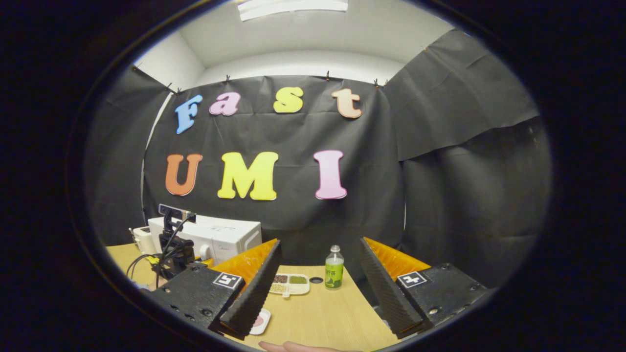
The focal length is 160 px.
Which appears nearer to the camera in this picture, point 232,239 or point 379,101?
point 232,239

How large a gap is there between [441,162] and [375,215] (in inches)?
18.29

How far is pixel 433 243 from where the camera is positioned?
0.491m

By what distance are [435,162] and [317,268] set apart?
0.794 meters

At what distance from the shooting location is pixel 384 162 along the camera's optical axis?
0.816 metres

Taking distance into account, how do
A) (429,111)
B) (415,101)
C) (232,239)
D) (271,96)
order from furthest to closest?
1. (271,96)
2. (415,101)
3. (429,111)
4. (232,239)

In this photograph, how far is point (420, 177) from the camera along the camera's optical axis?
639 millimetres

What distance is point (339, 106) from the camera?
862 mm

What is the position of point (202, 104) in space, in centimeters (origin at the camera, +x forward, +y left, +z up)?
(77.6, 81.5, 61.0)

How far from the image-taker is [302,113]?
0.857 m

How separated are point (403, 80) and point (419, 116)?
362mm

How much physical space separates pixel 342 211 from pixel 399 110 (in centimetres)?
78.2

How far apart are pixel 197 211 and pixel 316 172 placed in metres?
0.783

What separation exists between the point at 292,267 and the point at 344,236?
0.324 meters

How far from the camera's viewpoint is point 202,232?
1.294ft

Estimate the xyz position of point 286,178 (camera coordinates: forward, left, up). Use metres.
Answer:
(0.794, 0.144, 0.003)

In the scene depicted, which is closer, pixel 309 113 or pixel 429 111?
pixel 429 111

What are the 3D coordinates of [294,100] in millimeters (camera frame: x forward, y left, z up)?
(861, 130, 558)

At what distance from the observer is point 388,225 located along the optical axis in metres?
0.759

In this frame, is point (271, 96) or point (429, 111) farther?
point (271, 96)

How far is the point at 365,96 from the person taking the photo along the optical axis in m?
0.900

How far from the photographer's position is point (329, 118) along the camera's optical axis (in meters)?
0.842

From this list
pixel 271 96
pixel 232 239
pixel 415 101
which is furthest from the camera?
pixel 271 96
